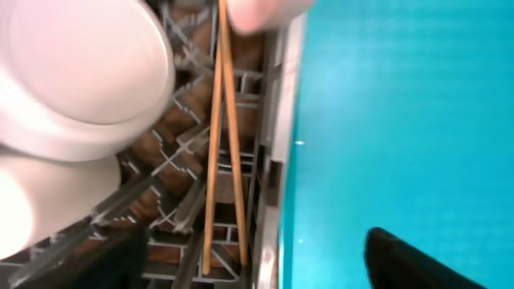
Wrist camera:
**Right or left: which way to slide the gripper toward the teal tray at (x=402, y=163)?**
right

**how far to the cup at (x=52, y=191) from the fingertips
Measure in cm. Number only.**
14.0

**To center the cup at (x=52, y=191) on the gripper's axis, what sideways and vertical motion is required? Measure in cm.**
left: 12.5 / down: 2.3

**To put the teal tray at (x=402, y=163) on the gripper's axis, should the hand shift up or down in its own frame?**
down

